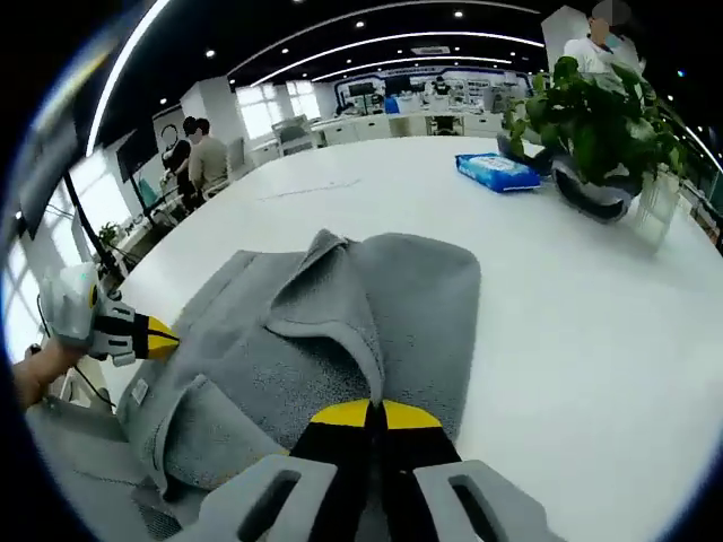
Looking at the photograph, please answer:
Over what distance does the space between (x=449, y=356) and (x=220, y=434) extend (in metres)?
0.178

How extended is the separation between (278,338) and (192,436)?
0.121m

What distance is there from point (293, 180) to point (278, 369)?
61.9cm

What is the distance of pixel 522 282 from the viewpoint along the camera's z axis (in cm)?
20.3

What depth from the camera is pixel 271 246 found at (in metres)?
0.341

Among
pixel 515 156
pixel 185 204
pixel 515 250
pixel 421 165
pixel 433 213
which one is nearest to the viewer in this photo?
pixel 515 250

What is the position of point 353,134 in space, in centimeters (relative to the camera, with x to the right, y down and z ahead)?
(-19.8, -167.0, 223.5)

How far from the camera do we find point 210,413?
14.0 centimetres

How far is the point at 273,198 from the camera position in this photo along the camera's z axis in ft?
1.745

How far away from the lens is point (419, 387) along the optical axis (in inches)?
5.39

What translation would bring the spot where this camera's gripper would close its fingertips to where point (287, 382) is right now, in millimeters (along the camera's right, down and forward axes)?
(-70, 12, 24)

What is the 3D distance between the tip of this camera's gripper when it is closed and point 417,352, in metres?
0.037

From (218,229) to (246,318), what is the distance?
386 millimetres

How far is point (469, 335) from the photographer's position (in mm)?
162

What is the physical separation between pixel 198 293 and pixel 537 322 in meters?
0.418

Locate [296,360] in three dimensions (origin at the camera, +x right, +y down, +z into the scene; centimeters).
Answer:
(-5.4, 5.4, 16.2)

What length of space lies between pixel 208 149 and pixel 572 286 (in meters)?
2.277

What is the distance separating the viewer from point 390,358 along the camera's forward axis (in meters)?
0.156

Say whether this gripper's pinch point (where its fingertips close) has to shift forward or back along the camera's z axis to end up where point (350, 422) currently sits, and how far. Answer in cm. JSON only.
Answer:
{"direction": "back", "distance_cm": 4.4}

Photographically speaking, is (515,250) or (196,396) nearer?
(196,396)

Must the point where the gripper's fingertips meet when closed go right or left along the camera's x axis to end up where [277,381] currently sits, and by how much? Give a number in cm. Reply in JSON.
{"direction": "left", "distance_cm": 7.9}

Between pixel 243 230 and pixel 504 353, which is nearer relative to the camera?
pixel 504 353

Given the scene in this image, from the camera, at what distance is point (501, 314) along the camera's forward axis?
0.603ft

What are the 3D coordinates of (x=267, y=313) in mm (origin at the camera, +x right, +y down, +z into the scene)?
(-97, 25, 207)

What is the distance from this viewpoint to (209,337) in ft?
0.680

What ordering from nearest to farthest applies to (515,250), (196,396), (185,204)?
(196,396) < (515,250) < (185,204)

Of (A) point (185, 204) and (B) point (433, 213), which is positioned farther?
(A) point (185, 204)
